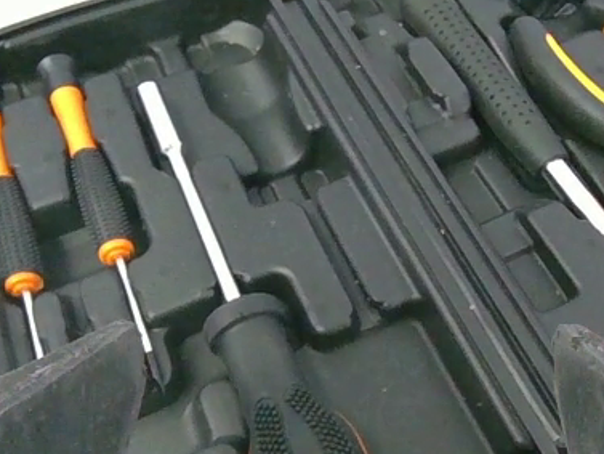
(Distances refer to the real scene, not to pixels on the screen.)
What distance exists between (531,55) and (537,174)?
1.93 inches

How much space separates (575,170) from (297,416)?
13.3 cm

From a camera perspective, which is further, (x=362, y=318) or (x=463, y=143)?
(x=463, y=143)

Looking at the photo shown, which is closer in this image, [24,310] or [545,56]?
[24,310]

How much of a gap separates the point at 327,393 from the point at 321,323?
0.069ft

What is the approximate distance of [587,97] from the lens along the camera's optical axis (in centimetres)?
24.4

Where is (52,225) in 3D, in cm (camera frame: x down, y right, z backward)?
(0.0, -8.3, -24.4)

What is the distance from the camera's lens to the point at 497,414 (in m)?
0.187

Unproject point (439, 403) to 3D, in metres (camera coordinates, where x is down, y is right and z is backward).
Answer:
(0.052, 0.041, -0.201)

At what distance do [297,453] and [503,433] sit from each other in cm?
5.8

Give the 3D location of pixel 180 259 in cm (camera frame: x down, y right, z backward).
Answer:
(1.0, -3.8, -22.5)

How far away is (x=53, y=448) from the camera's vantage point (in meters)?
0.112

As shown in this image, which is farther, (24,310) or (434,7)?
(434,7)

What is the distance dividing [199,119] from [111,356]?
0.481 ft

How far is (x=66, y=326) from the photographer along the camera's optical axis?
21.7cm

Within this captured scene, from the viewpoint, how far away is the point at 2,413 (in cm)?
9.8

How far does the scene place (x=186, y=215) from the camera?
0.234 m

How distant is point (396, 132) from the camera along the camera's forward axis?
238mm

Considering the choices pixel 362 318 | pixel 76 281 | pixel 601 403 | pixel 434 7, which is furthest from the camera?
pixel 434 7

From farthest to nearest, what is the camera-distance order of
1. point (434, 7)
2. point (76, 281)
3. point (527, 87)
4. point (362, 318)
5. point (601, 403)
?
1. point (434, 7)
2. point (527, 87)
3. point (76, 281)
4. point (362, 318)
5. point (601, 403)

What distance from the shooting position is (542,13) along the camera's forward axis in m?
0.285

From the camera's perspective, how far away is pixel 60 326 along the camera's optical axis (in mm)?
216

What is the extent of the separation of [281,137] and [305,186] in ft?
0.076
